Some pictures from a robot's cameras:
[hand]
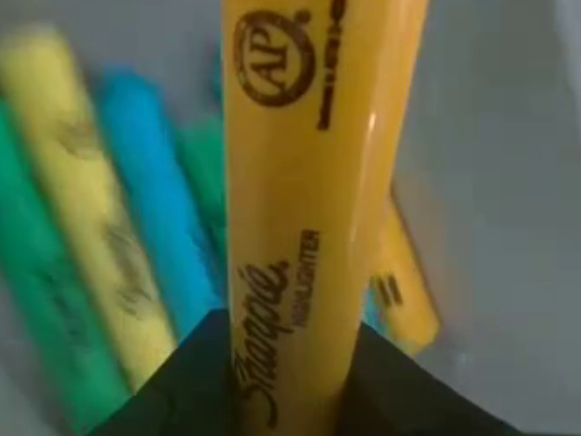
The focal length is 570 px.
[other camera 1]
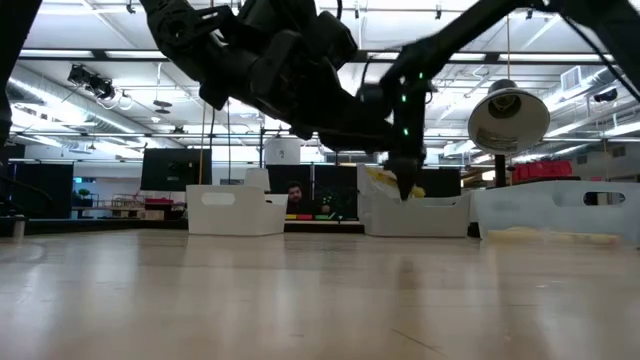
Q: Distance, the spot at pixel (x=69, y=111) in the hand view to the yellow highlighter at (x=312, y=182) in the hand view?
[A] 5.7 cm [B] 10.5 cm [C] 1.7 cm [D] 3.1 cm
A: B
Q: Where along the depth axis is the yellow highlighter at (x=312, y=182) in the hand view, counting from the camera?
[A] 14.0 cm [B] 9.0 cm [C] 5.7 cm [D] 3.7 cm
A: C
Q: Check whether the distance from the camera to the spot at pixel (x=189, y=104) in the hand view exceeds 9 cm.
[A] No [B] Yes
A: B
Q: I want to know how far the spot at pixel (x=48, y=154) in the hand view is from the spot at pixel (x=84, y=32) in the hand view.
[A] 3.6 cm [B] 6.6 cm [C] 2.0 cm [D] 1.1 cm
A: A
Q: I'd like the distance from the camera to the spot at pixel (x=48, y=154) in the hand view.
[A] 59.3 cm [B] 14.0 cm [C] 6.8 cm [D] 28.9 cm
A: B
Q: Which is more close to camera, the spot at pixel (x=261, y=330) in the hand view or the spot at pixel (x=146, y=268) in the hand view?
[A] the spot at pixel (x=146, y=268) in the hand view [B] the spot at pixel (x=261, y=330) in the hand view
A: B
